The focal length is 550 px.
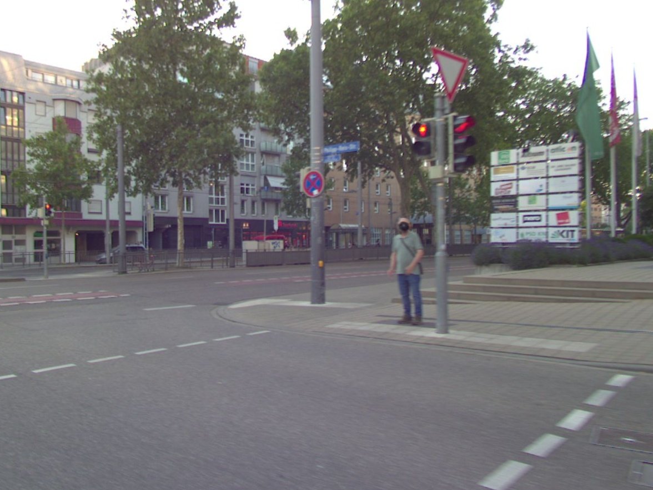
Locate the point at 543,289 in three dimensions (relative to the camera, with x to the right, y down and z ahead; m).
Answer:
(4.26, 0.86, 11.99)

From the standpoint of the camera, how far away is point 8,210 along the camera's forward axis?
44.7 m

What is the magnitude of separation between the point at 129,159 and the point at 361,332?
20.9 metres

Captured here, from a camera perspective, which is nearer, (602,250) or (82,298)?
(82,298)

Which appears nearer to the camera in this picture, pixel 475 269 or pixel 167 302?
pixel 167 302

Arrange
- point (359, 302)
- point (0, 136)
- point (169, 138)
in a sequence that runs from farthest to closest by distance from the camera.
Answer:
1. point (0, 136)
2. point (169, 138)
3. point (359, 302)

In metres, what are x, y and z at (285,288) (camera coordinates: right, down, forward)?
(-1.47, 1.46, 19.42)

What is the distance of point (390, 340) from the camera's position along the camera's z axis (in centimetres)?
843

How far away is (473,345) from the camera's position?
7813 mm

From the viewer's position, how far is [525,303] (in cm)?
1145

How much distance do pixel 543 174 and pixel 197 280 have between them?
41.7 feet

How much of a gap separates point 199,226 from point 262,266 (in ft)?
102

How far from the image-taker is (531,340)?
8.11 m

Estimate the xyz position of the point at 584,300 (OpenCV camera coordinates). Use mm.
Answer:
(4667, 1000, 11136)

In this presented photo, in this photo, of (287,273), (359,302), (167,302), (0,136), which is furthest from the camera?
(0,136)

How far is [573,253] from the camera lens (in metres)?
17.5

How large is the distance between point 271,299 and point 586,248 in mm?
10112

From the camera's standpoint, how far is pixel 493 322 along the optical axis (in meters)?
9.73

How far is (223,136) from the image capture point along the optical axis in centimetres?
2344

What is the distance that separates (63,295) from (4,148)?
34826 mm

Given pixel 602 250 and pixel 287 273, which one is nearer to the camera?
pixel 602 250

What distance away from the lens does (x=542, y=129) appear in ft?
198

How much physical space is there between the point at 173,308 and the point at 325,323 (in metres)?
5.20
